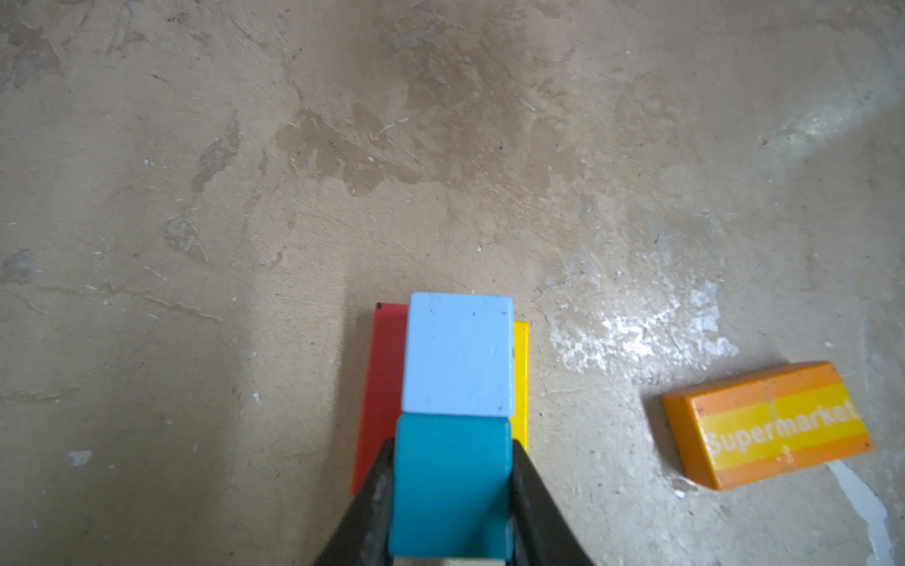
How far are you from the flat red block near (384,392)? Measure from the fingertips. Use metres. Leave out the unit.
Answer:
0.031
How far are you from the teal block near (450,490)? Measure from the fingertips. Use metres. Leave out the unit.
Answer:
0.018
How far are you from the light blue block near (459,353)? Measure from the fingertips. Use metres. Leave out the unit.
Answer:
0.034
